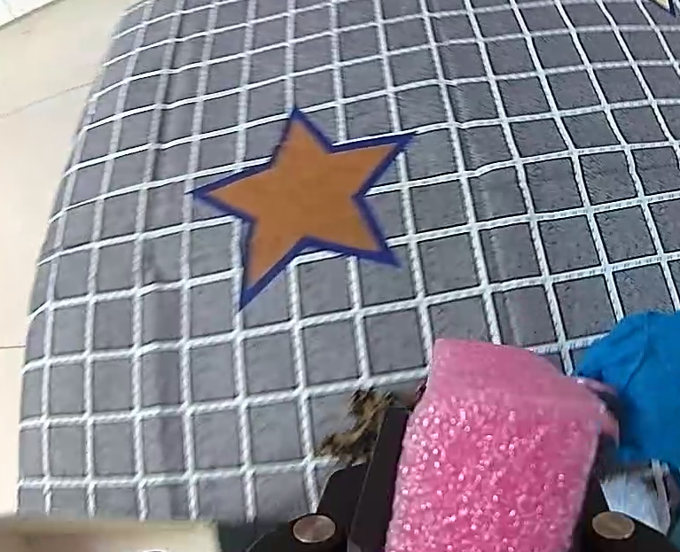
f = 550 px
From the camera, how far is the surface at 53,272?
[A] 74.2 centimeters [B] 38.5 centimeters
[B]
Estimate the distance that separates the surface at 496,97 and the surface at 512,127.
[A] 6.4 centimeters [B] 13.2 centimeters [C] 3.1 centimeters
[C]
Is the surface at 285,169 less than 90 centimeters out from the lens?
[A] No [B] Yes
[B]
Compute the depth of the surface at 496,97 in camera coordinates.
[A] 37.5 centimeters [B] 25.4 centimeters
[A]
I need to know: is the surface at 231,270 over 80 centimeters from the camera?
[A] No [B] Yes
[A]
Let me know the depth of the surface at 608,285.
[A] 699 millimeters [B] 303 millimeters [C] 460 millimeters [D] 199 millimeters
[B]
